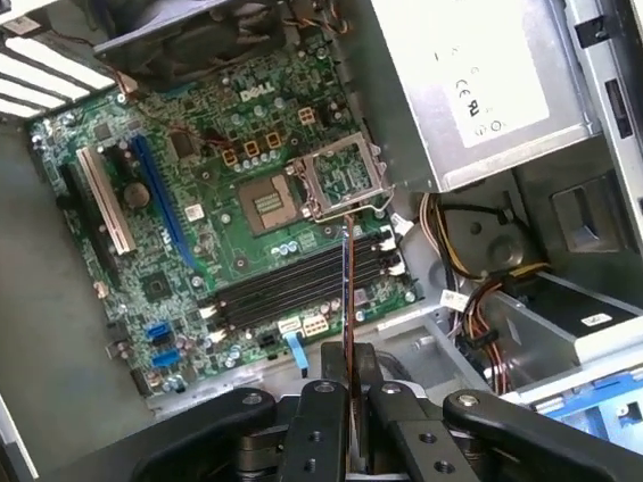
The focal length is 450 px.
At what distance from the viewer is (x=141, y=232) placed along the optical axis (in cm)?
35.8

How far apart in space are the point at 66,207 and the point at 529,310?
0.34m

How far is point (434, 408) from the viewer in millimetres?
112

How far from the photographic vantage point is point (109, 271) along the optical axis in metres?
0.36

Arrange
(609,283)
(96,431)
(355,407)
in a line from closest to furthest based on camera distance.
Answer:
(355,407) → (609,283) → (96,431)

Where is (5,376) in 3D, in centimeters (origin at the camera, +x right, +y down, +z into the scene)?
(-18.0, 7.7, 25.2)

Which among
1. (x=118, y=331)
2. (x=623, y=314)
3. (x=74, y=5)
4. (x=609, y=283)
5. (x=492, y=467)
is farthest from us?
(x=118, y=331)

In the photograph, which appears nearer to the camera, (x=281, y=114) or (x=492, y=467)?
(x=492, y=467)

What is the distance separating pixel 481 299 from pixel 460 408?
244 mm

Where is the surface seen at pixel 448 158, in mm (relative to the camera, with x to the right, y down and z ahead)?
(60, -39, 212)

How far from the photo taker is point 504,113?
0.21 meters

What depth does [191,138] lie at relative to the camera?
34.9 cm

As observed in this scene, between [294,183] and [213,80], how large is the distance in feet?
0.33

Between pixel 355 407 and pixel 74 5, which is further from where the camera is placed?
pixel 74 5

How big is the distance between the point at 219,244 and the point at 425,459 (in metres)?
0.30

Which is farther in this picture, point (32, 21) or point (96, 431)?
point (96, 431)

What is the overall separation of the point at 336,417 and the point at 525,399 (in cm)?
15.8

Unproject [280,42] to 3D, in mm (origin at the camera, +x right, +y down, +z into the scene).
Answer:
(-27, -128, 287)

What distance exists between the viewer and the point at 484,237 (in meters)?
0.37

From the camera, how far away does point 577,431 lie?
94 millimetres

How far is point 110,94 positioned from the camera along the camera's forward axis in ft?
1.13

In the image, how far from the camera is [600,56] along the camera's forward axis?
198 mm

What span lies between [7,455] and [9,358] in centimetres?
6.4
